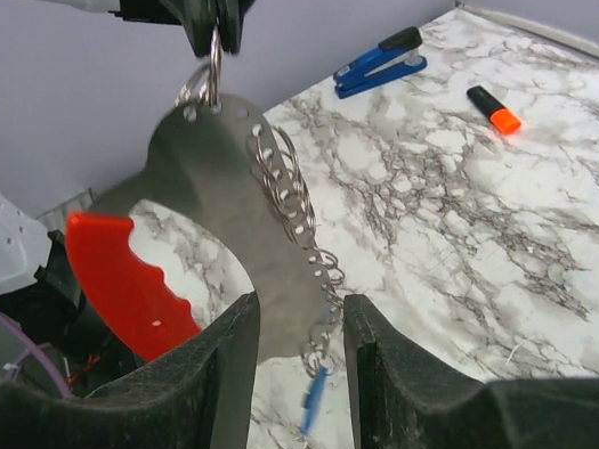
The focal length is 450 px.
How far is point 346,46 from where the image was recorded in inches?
31.42

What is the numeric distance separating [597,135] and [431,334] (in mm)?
338

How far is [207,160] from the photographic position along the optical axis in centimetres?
14.7

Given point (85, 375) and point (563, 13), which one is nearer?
point (85, 375)

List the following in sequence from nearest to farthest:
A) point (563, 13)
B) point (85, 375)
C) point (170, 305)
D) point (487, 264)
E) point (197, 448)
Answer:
1. point (197, 448)
2. point (170, 305)
3. point (487, 264)
4. point (85, 375)
5. point (563, 13)

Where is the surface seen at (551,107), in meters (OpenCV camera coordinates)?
(0.336, -0.156, 0.586)

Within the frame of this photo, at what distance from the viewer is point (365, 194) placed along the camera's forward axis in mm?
572

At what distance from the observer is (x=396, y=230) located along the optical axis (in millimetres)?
522

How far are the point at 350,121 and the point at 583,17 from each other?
0.374 metres

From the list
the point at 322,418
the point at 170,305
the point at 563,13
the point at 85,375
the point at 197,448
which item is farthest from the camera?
the point at 563,13

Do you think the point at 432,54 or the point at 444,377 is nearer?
the point at 444,377

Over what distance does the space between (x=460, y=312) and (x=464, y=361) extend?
0.051 metres

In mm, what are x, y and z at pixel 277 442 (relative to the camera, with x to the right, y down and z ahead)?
(-20, 199, 401)

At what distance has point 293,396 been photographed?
42.6 centimetres

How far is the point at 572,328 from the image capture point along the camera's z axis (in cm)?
39.4

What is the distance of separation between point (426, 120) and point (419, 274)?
262 mm

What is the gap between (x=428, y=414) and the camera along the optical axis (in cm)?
4.2

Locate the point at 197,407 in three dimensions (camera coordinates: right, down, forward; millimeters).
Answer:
(-16, 29, 70)

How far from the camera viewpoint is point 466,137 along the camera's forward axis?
0.591m

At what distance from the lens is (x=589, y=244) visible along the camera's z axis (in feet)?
1.455

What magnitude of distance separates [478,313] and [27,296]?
42.6 centimetres

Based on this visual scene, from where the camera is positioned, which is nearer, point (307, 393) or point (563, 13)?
point (307, 393)

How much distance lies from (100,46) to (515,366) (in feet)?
2.082
